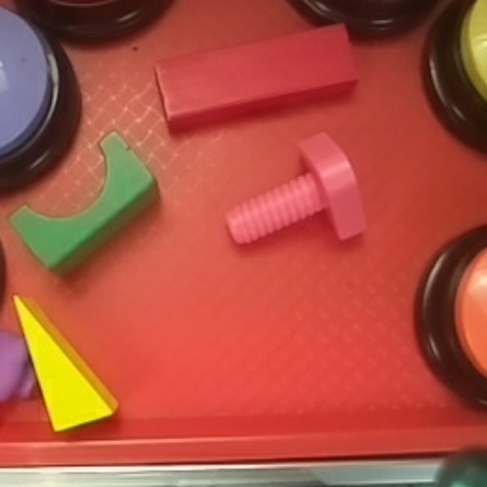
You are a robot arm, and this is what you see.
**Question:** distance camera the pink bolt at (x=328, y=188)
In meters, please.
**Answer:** 0.256m

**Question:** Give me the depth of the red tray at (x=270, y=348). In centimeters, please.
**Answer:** 29.1cm

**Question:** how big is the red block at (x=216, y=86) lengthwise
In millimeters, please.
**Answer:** 91mm

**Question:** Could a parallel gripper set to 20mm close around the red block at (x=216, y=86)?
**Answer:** No

